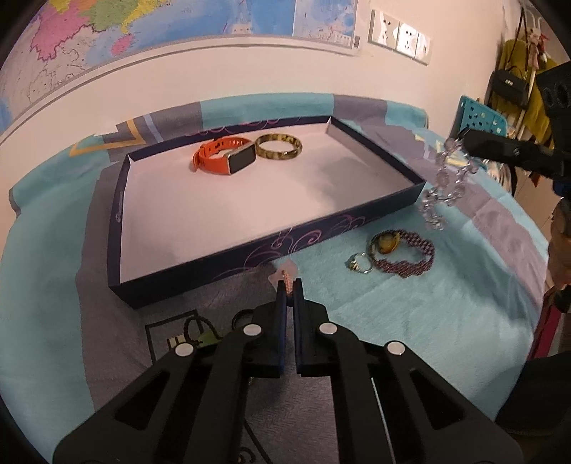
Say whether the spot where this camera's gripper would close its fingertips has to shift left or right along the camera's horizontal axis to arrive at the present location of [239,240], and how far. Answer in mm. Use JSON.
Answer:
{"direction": "left", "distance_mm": 37}

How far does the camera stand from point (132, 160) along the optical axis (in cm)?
20.6

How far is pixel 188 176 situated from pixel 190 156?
4.2cm

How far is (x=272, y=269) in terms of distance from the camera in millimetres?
155

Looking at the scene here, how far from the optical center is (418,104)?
494 mm

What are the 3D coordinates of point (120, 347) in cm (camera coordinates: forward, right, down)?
(9.8, -11.1, 7.8)

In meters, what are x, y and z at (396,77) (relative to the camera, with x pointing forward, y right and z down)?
(0.399, 0.272, -0.383)

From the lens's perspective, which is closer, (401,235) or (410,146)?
(401,235)

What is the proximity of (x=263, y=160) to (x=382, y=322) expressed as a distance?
0.683 ft

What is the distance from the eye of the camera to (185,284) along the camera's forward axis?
5.07 inches

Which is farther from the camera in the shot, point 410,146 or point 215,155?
point 410,146

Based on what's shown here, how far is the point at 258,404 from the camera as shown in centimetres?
9.3

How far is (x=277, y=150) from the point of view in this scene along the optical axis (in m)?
0.268

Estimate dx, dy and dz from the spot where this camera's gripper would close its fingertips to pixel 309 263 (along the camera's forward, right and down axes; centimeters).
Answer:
(3.1, 1.6, -1.0)

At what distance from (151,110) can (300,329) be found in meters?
0.366

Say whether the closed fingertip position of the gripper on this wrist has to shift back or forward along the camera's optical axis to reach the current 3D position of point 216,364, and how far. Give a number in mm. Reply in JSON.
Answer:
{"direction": "back", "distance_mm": 71}

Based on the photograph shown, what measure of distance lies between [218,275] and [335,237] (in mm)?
99

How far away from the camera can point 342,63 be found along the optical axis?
1.105 ft

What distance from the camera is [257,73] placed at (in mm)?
298

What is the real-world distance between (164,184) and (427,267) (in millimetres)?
273

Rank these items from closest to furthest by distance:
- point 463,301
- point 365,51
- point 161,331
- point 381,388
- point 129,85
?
point 381,388 → point 161,331 → point 463,301 → point 129,85 → point 365,51

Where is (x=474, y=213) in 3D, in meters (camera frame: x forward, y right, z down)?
(0.228, 0.267, -0.023)

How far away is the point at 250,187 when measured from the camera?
0.212 m

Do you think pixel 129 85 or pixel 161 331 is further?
pixel 129 85

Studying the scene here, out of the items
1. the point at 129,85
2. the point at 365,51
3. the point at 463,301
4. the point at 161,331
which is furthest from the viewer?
the point at 365,51

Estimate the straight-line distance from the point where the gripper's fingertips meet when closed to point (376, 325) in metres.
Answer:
0.068

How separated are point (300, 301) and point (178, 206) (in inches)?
5.87
